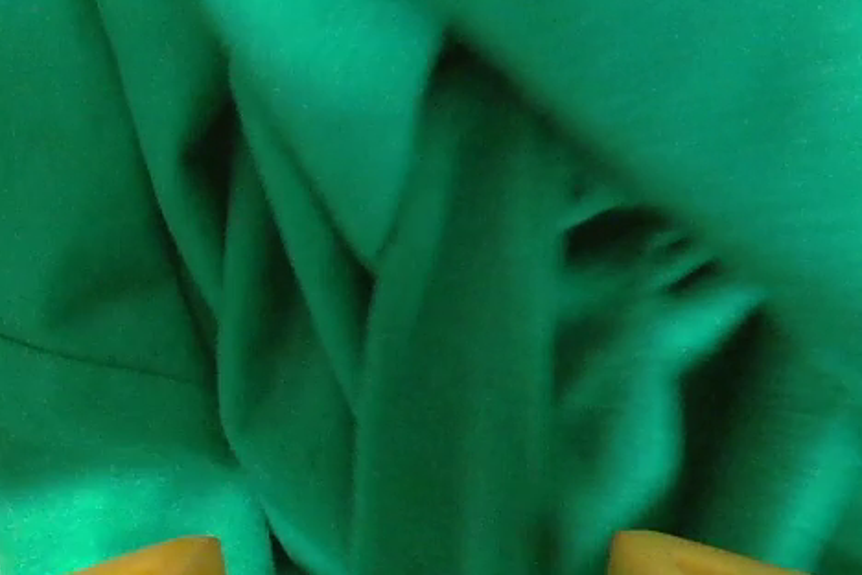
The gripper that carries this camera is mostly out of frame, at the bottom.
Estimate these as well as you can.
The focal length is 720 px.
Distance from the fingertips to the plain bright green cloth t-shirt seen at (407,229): 0.044 m.
